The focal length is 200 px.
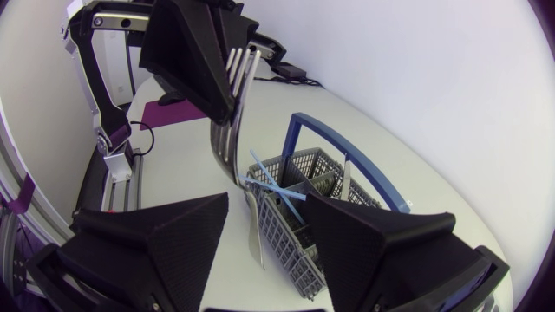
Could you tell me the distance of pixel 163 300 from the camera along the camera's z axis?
4.4 cm

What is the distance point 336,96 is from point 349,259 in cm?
100.9

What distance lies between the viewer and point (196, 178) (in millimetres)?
443

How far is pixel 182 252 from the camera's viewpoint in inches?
2.47

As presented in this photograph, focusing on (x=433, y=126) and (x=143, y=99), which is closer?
(x=433, y=126)

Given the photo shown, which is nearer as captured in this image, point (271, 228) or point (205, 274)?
point (205, 274)

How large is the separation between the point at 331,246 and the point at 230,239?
29.4cm

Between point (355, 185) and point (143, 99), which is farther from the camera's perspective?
point (143, 99)

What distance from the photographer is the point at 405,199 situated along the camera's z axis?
0.42m

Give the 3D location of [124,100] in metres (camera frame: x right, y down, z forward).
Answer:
(-2.136, -0.667, 2.271)

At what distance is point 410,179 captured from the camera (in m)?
0.49

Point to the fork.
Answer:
(227, 130)

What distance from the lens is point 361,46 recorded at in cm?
74.7

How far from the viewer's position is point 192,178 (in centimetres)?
43.9

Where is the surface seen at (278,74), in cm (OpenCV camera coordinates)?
(5.6, -44.6, 116.2)

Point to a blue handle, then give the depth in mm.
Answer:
[347,147], 209 mm

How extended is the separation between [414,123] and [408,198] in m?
0.34

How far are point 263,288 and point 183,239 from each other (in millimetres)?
275

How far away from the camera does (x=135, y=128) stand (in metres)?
0.59
